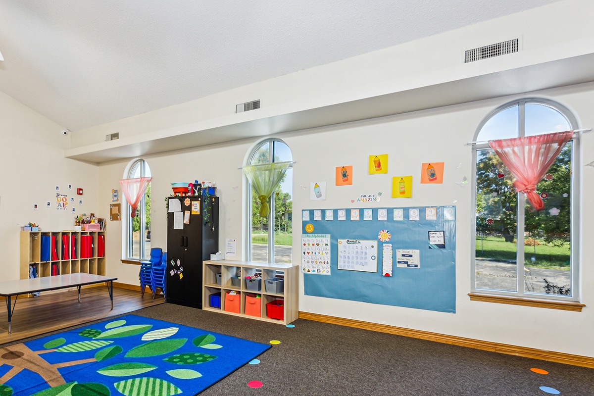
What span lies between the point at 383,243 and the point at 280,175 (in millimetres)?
1781

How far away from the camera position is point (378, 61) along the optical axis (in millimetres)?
3570

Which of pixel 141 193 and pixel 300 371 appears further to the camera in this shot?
pixel 141 193

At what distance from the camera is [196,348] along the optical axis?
3.45 metres

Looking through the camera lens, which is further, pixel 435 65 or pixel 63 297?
pixel 63 297

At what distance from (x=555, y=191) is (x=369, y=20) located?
254 centimetres

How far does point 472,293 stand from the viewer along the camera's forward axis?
141 inches

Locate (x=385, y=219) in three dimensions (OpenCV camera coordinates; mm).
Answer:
(1086, 263, 4086)

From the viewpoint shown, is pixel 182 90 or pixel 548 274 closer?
pixel 548 274

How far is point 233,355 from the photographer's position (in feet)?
10.7

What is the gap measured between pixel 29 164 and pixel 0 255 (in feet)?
5.53

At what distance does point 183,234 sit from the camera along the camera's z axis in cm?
533

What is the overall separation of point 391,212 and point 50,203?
6392mm

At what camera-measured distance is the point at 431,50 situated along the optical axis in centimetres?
332

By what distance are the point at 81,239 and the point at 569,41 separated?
25.9 feet

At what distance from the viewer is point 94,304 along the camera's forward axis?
5.26 m

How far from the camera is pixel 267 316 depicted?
4543mm

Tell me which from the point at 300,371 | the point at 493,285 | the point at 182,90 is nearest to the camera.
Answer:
the point at 300,371

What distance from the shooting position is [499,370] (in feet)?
9.90

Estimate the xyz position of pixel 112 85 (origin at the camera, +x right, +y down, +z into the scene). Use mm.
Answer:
(-2800, -1706, 5062)

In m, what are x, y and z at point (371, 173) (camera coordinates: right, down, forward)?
(0.94, -0.31, 4.21)

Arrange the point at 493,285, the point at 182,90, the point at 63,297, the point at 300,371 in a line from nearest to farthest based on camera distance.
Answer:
the point at 300,371, the point at 493,285, the point at 182,90, the point at 63,297

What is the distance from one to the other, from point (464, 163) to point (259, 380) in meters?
3.03
